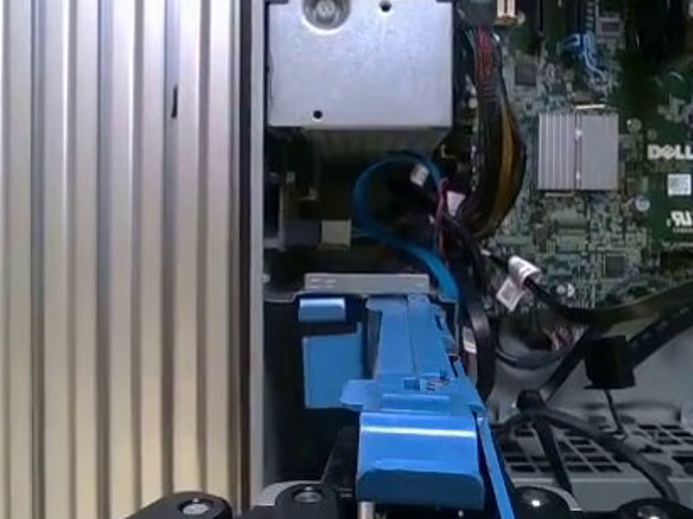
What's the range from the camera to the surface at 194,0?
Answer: 0.391 m
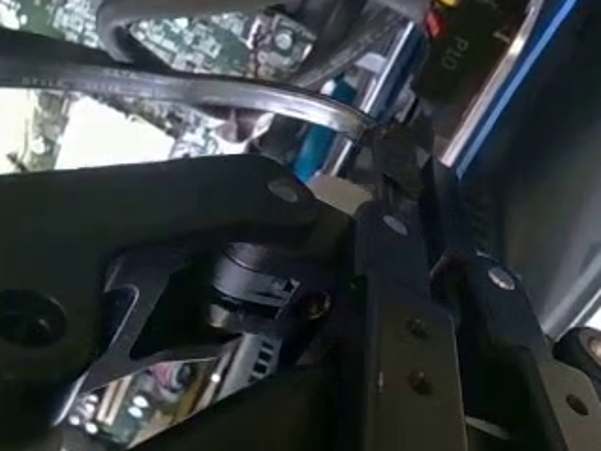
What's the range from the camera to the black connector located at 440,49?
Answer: 0.152 m
